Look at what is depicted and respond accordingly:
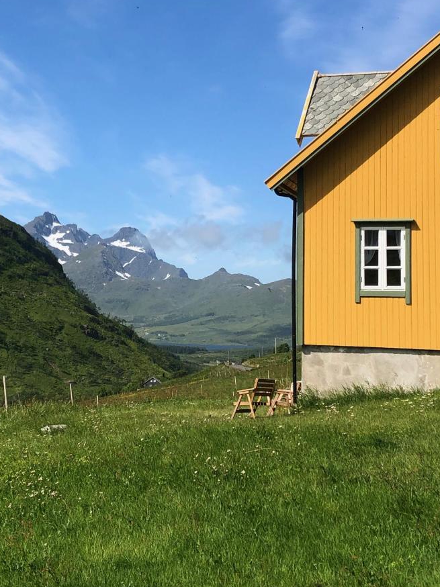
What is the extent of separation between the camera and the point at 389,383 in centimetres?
1772

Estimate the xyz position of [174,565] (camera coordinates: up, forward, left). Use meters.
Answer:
(-2.91, 6.40, 0.49)

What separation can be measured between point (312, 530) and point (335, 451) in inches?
121

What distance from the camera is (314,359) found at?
1867 cm

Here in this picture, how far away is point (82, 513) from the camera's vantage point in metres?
8.25

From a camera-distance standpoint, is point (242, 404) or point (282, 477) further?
point (242, 404)

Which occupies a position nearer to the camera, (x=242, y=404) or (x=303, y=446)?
(x=303, y=446)

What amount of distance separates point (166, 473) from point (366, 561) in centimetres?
413

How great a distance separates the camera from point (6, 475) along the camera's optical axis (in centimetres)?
1034

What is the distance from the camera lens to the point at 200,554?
21.7 feet

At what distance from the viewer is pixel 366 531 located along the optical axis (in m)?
6.77

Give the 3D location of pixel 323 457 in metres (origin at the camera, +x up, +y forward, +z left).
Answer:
(-2.61, 9.50, -1.64)

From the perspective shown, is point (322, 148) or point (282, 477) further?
point (322, 148)

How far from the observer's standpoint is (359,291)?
59.6 ft

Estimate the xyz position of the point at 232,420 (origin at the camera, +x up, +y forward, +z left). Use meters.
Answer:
(-3.22, 15.16, -0.31)

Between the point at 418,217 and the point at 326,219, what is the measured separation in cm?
275

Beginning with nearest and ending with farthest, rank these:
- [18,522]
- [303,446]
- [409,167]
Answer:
1. [18,522]
2. [303,446]
3. [409,167]

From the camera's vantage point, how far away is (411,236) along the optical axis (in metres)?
17.8

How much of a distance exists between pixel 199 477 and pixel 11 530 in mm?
2754

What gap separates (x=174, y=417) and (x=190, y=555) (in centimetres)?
1167

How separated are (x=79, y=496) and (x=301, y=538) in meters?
3.67

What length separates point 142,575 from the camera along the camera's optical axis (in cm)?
625

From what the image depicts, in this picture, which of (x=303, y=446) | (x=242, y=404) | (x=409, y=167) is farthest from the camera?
(x=242, y=404)
